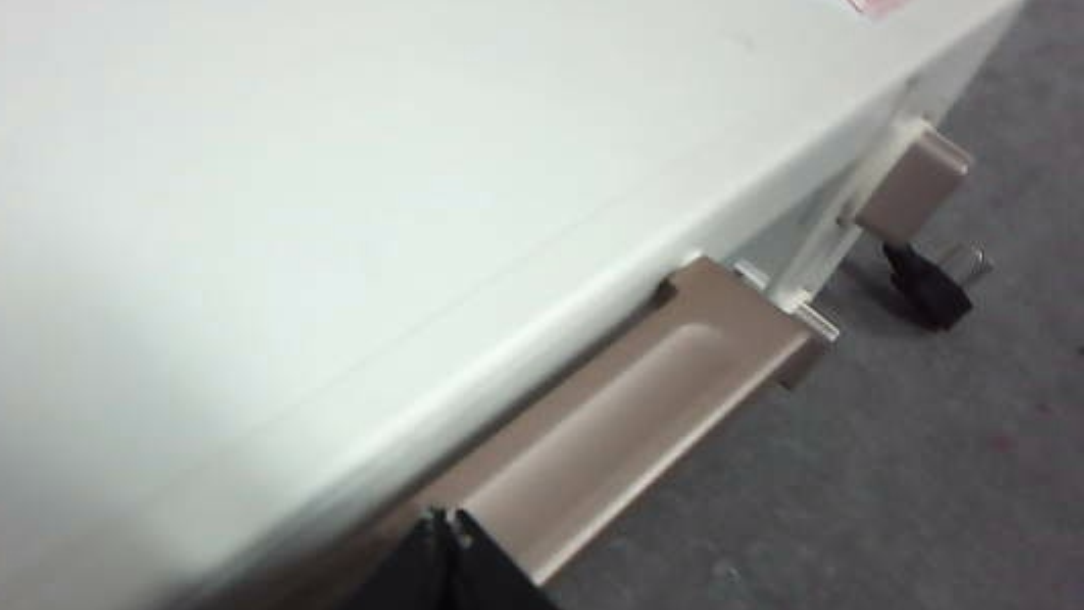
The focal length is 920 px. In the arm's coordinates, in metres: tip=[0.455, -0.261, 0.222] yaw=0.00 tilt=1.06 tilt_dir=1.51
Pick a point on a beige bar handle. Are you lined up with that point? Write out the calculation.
Beige bar handle: at (635, 419)
Spot straight below the gripper: (453, 578)
Gap right in the picture ≈ 0.033 m
Gap up in the picture ≈ 0.036 m
Picture right, in the arm's axes = (cos(yaw), sin(yaw)) = (cos(0.00), sin(0.00)) = (1.000, 0.000)
Picture up, in the arm's axes = (-sin(yaw), cos(yaw)) = (0.000, 1.000)
Move = gap right × picture right + gap up × picture up = 0.033 × (1.000, 0.000) + 0.036 × (0.000, 1.000) = (0.033, 0.036) m
Target = tip + move = (0.455, -0.261) + (0.033, 0.036) = (0.488, -0.225) m
Length of the move = √(0.033² + 0.036²) = 0.049 m
Lined up (within 0.02 m)? 0.049 ≥ 0.02, so no
